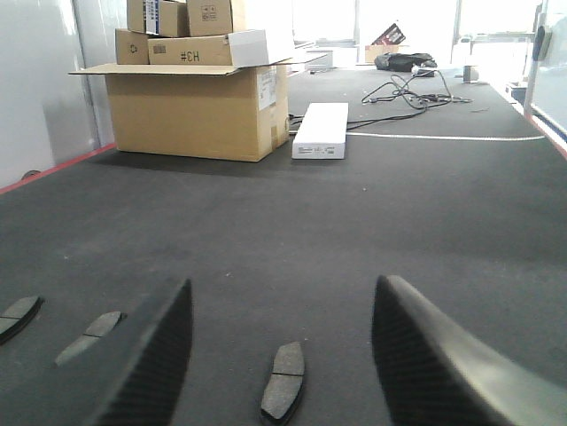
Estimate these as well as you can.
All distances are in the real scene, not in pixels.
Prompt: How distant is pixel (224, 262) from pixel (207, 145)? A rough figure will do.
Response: ~584 millimeters.

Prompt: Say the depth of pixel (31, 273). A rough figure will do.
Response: ~679 millimeters.

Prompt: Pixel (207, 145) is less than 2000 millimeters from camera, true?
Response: Yes.

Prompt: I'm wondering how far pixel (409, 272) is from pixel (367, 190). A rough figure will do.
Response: ~342 millimeters.

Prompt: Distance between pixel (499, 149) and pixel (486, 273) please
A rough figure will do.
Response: ~691 millimeters.

